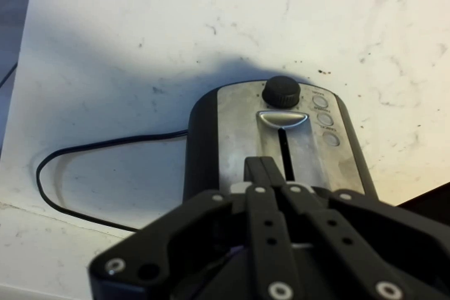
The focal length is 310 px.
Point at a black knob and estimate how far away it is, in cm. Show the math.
Position in the image: (281, 92)
Endpoints: (263, 89), (299, 94)
Span in the image = sqrt((299 - 263)^2 + (94 - 89)^2) = 36 px
True span: about 2.7 cm
Depth = focal length * true span / span in the image = 310 * 2.7 / 36 = 23.2 cm
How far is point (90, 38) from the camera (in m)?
0.26
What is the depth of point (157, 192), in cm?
42.5
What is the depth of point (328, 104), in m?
0.25
